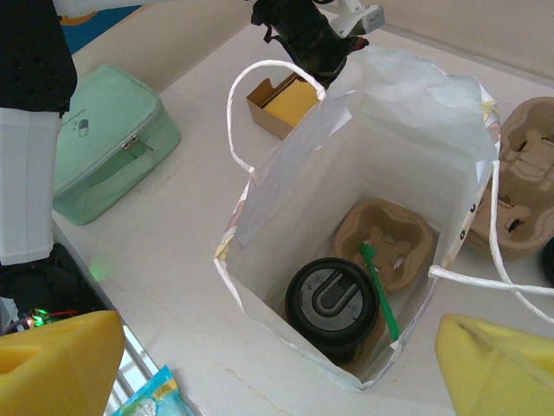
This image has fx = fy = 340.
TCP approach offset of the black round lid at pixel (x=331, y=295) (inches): 7.1
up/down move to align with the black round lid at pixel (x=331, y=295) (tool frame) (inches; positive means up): -5.7
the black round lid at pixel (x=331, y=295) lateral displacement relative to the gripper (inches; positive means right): +2.0
